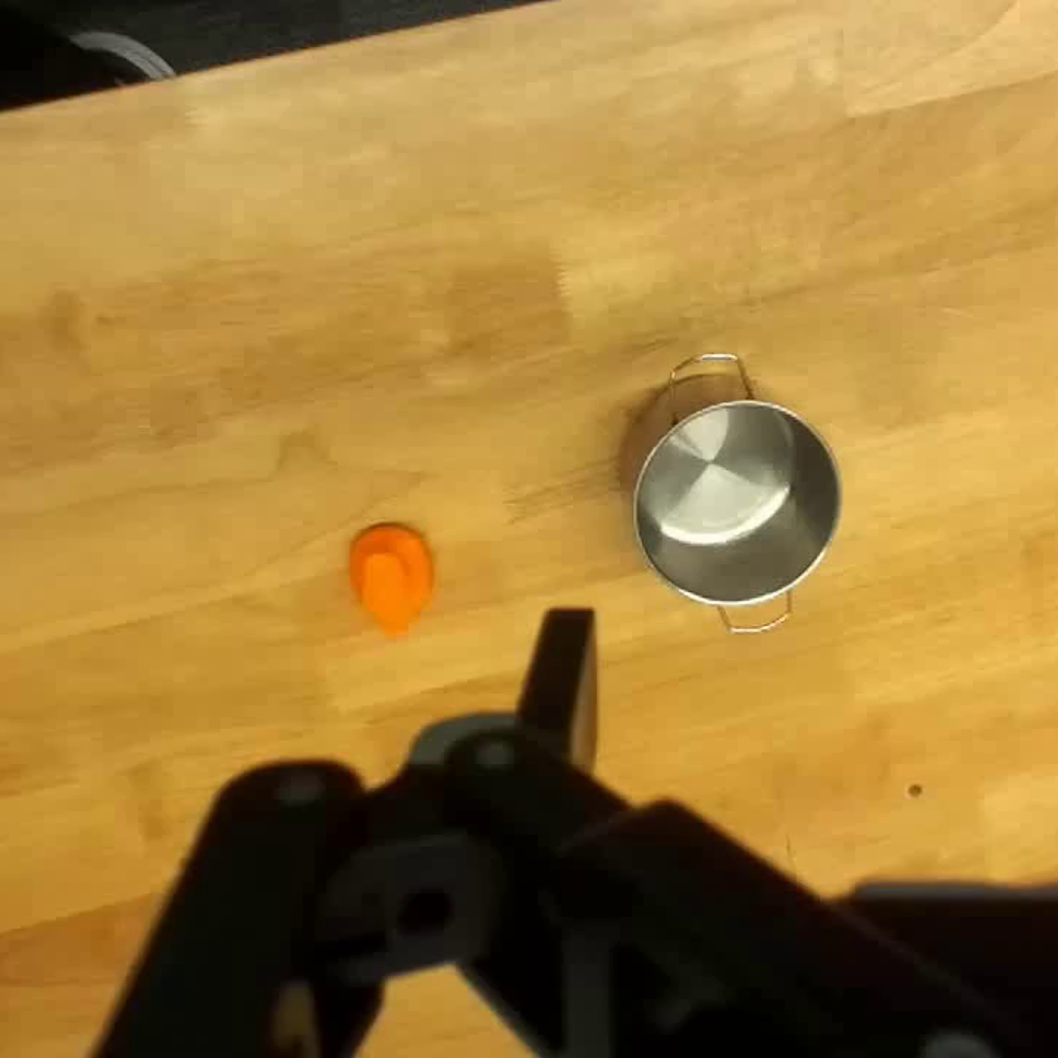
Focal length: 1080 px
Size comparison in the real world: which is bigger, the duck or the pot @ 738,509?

the pot

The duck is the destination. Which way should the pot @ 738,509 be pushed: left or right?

left

